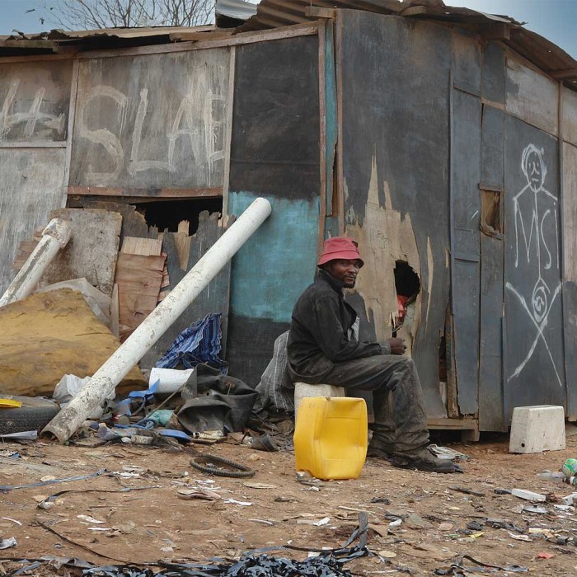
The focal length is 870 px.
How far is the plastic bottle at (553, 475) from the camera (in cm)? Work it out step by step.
Endpoints: (537, 474), (565, 477)
Actual span ≈ 23.9 cm
Span in the image = sqrt((565 - 537)^2 + (477 - 474)^2) = 28 px
Depth = focal length * actual span / span in the image = 870 * 23.9 / 28 = 742.6 cm
